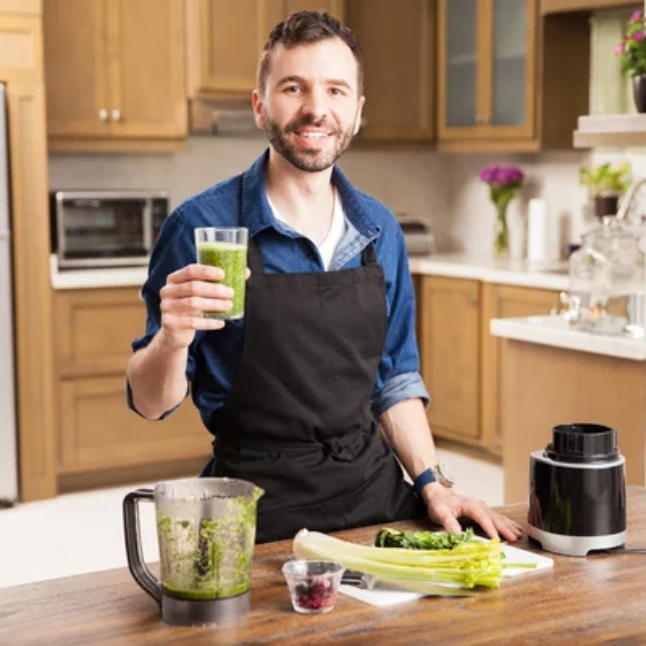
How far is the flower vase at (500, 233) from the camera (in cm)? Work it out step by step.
Endpoints: (501, 203), (501, 257)
True size ≈ 27.1 cm
Apparent size = 257 - 203 = 54 px
Focal length ≈ 1220 px
Depth = focal length * true size / apparent size = 1220 * 27.1 / 54 = 612.3 cm
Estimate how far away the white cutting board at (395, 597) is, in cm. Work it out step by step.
Endpoints: (349, 597), (542, 555)
True size ≈ 24.2 cm
Apparent size = sqrt((542 - 349)^2 + (597 - 555)^2) = 198 px
Depth = focal length * true size / apparent size = 1220 * 24.2 / 198 = 149.1 cm
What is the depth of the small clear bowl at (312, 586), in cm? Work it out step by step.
Endpoints: (281, 571), (344, 571)
True size ≈ 7.3 cm
Apparent size = 344 - 281 = 63 px
Depth = focal length * true size / apparent size = 1220 * 7.3 / 63 = 141.4 cm
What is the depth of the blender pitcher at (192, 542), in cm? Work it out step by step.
Endpoints: (192, 477), (192, 625)
True size ≈ 16.6 cm
Apparent size = 625 - 477 = 148 px
Depth = focal length * true size / apparent size = 1220 * 16.6 / 148 = 136.8 cm
